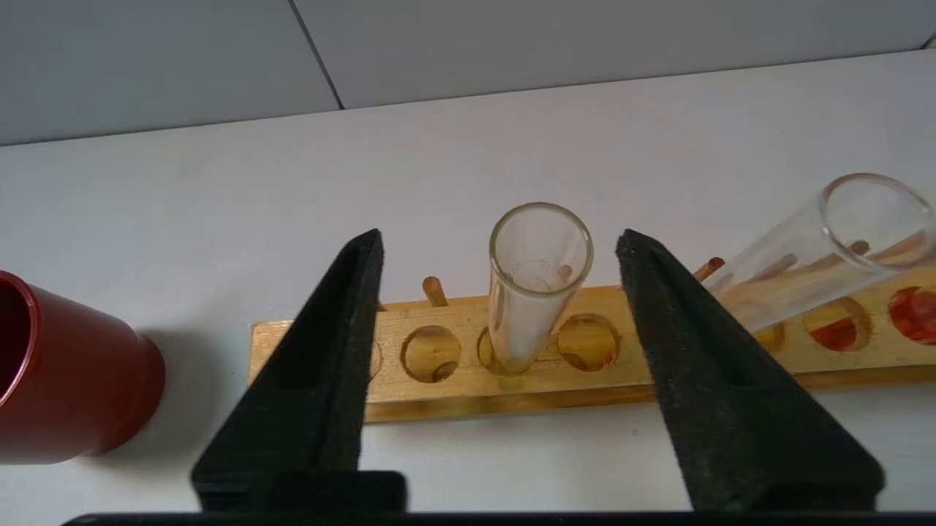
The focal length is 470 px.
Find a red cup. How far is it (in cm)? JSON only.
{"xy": [82, 370], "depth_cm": 21.5}
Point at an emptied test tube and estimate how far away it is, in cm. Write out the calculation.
Position in the image: (856, 236)
Edges: (800, 206), (839, 298)
Size in the image = √((839 - 800)² + (298 - 206)²) = 100 px
Actual size ≈ 1.9 cm
Depth = focal length · actual size / size in the image = 470 · 1.9 / 100 = 8.9 cm
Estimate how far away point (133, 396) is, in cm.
24.8
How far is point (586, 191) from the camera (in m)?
0.30
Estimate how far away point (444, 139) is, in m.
0.33
